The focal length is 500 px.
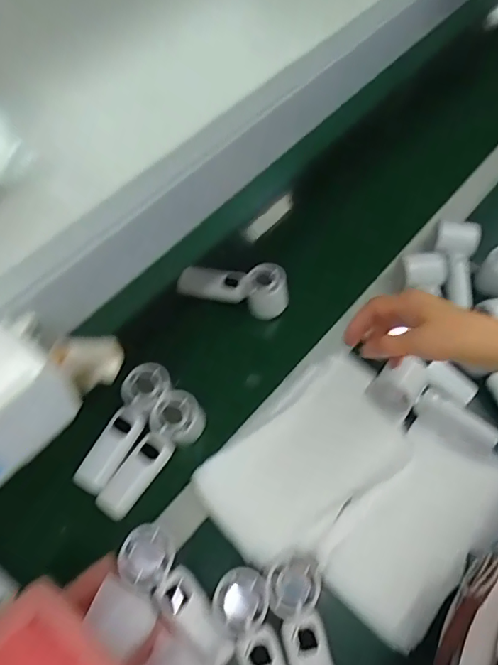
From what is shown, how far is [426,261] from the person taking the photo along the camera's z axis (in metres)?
0.713

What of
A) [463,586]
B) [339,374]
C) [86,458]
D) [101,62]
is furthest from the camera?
[339,374]

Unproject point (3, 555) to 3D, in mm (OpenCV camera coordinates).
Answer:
(-271, 246, 547)

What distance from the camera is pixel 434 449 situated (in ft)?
1.994

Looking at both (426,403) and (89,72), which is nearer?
(89,72)

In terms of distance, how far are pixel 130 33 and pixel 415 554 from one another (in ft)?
2.086

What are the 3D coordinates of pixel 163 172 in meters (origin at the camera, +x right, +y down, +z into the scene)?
(-0.038, -0.071, 0.220)

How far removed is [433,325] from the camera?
42.5 cm

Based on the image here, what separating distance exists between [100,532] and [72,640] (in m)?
0.159

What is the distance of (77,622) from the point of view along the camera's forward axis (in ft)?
1.442

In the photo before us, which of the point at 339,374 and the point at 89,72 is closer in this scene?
the point at 89,72

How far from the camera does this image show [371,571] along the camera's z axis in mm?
545

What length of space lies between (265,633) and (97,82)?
1.990 feet

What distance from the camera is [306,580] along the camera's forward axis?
500mm

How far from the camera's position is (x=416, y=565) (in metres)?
0.551

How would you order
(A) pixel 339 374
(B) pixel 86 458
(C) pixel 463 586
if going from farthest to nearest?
(A) pixel 339 374 > (B) pixel 86 458 > (C) pixel 463 586

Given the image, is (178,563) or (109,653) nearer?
(109,653)

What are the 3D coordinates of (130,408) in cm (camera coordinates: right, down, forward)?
(-14.5, 9.4, 61.0)

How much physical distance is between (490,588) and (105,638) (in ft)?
1.095

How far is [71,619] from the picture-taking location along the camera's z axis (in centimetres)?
43.9

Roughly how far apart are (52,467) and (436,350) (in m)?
0.439

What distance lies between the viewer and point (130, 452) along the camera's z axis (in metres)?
0.604

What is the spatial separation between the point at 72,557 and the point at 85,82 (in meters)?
0.534
